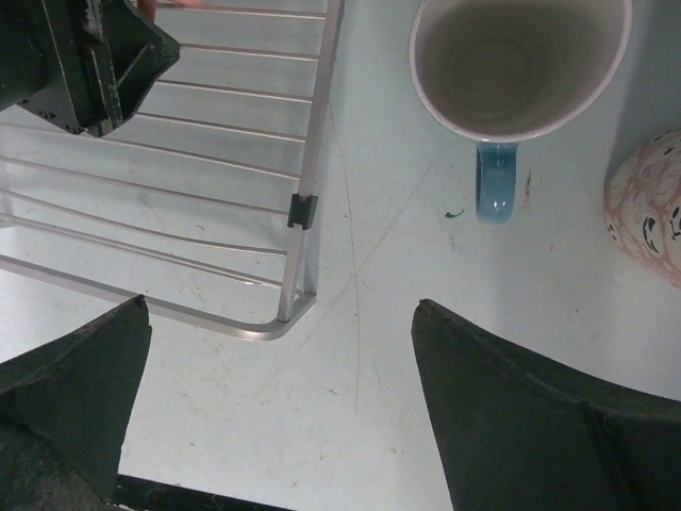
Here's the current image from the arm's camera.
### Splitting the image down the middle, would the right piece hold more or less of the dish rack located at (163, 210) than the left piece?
less

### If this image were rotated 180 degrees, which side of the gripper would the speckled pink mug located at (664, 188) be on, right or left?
left

